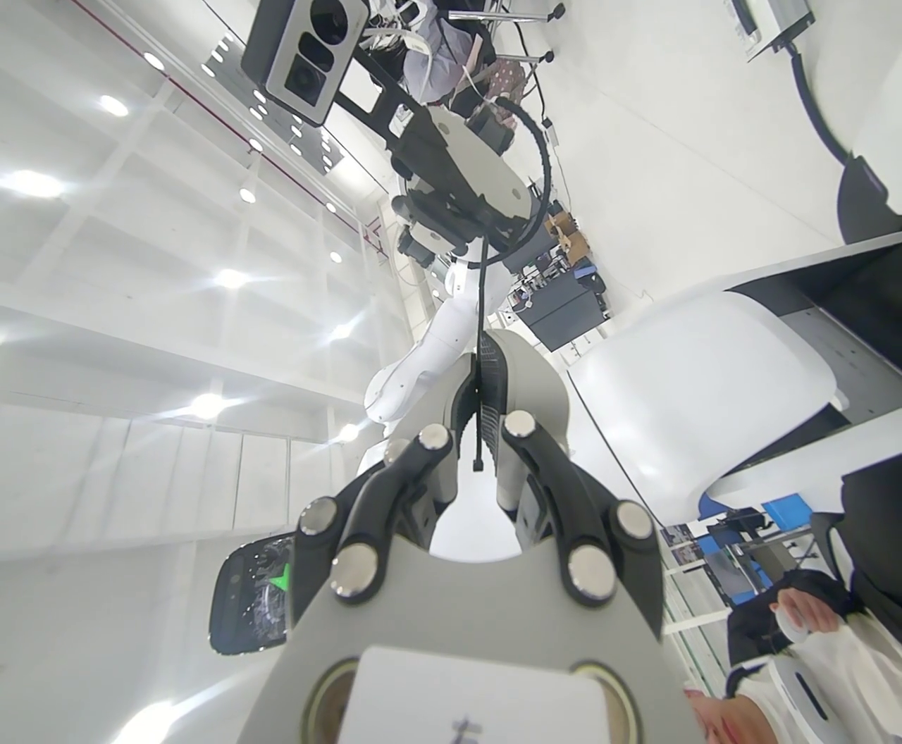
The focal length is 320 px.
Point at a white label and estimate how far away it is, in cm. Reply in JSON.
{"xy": [405, 696], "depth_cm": 4.5}
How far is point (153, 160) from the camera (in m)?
4.50
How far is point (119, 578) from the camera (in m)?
2.89
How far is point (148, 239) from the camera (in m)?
4.03
